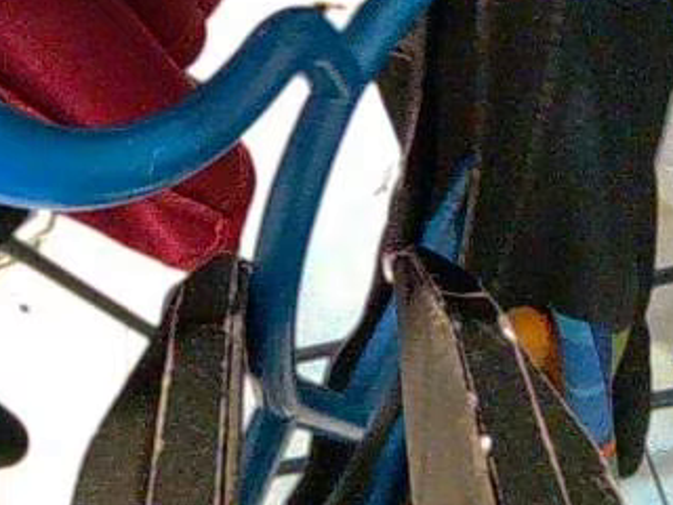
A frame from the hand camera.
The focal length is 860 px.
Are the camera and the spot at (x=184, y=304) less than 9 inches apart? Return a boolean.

True

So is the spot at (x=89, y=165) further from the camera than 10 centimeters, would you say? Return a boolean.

False

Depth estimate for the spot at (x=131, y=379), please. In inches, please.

3.1 inches.

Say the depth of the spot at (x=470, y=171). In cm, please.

14.6 centimeters.

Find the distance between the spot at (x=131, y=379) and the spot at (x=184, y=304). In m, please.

0.011 meters.

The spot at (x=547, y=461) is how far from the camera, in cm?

7.7 centimeters.

